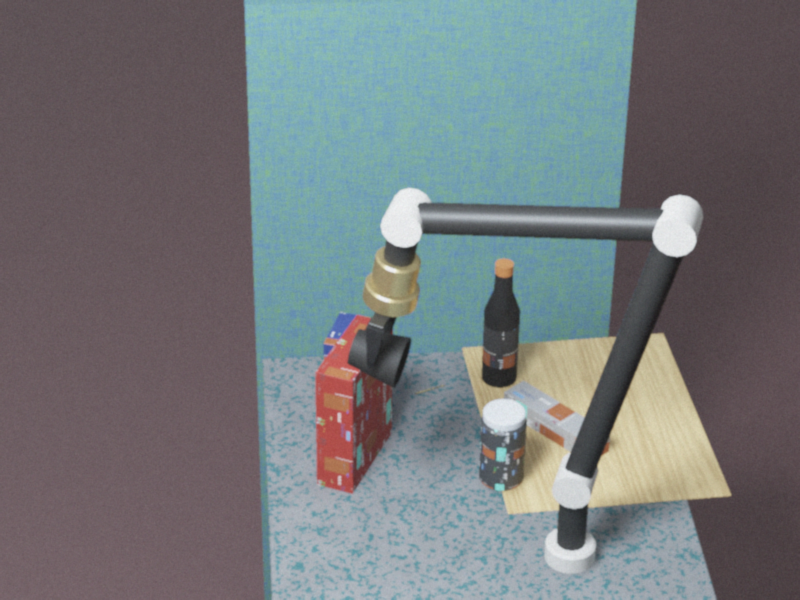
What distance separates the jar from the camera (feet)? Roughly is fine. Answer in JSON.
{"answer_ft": 11}

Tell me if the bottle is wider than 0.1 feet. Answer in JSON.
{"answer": true}

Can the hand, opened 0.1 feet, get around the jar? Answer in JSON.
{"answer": false}

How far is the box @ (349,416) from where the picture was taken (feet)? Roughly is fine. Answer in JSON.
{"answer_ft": 10}

